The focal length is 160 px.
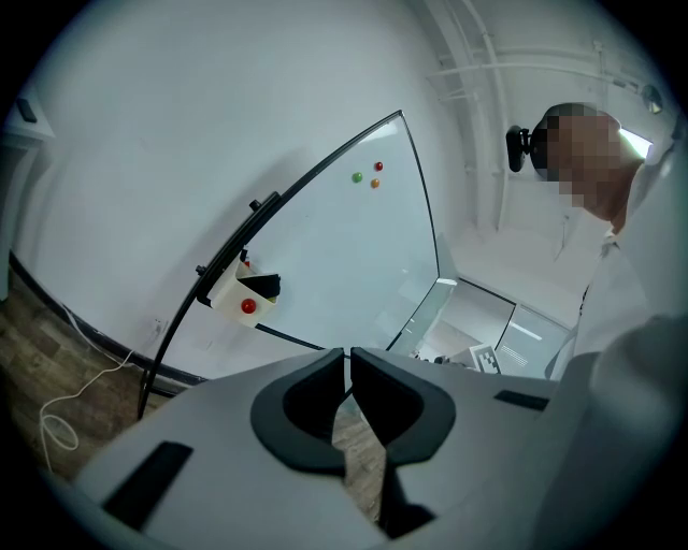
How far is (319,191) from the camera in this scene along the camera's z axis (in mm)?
410

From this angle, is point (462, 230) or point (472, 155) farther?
point (462, 230)

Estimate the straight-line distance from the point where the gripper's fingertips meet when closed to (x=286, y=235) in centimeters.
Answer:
36.5

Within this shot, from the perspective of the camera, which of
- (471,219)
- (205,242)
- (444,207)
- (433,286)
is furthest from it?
(471,219)

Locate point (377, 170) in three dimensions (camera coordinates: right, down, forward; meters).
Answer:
(0.112, -0.346, 0.492)

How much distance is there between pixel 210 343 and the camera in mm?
677

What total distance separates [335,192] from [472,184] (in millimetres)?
2479

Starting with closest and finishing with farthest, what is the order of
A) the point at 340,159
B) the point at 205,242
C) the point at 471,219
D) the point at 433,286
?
the point at 340,159, the point at 205,242, the point at 433,286, the point at 471,219

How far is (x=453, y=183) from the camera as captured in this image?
158.2 cm

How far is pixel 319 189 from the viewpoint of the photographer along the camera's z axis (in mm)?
409

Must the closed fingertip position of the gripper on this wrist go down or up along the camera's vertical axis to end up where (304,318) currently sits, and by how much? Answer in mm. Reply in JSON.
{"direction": "down", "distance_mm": 108}

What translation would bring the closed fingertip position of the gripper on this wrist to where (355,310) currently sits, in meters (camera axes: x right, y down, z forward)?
(0.038, 0.118, 0.591)

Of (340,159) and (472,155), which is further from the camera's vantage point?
(472,155)

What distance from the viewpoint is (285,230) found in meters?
0.397

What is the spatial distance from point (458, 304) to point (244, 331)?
2.525 meters

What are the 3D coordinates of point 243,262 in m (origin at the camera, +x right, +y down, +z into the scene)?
(-0.218, -0.021, 0.316)

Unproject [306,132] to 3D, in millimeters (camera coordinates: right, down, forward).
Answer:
(-177, -653, 610)

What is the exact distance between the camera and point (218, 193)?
1.686 ft

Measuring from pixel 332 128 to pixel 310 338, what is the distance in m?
0.998

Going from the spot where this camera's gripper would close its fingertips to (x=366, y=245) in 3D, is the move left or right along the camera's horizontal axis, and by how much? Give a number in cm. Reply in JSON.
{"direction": "right", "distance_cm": 7.0}

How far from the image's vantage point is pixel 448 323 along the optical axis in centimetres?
201.9

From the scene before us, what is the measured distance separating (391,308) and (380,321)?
0.104m

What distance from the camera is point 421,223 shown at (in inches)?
30.39

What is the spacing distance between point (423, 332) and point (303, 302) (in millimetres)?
1868

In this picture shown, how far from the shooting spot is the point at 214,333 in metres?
0.680

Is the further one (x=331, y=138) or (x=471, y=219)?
(x=471, y=219)

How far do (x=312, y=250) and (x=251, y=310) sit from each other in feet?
0.786
